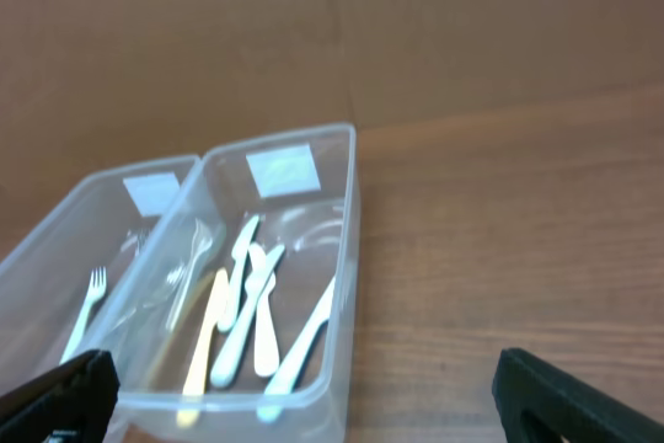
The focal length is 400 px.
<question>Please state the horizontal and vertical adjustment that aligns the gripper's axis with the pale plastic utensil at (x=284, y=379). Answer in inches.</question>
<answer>To line the gripper up with the pale plastic utensil at (x=284, y=379) in its own frame, it should move 0.6 inches to the left and 7.2 inches down.</answer>
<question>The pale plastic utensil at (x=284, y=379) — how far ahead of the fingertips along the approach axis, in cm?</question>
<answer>The forward distance from the fingertips along the gripper's axis to the pale plastic utensil at (x=284, y=379) is 17.1 centimeters.</answer>
